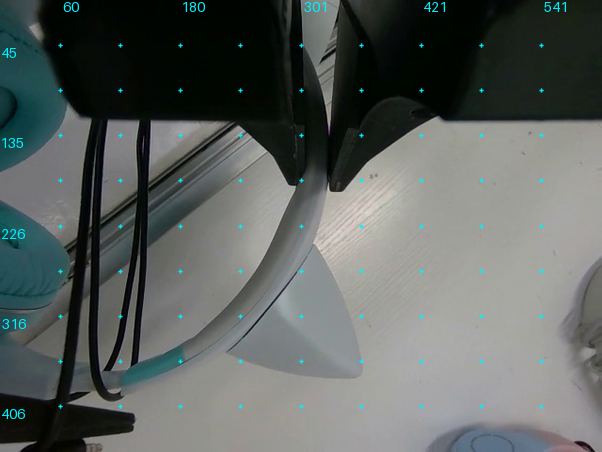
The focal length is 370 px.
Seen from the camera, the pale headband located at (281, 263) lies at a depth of 12.1cm.
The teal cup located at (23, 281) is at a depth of 13.9cm.
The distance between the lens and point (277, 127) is 8.5cm.
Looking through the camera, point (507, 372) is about 35.9cm away.
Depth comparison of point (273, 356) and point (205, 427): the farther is point (205, 427).
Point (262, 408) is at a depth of 31.9cm.
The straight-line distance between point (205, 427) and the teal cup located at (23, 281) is 22.8cm.
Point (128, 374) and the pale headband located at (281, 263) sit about 6.3cm from each other.
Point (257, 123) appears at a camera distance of 8.3cm.
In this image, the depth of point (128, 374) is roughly 12.1cm.
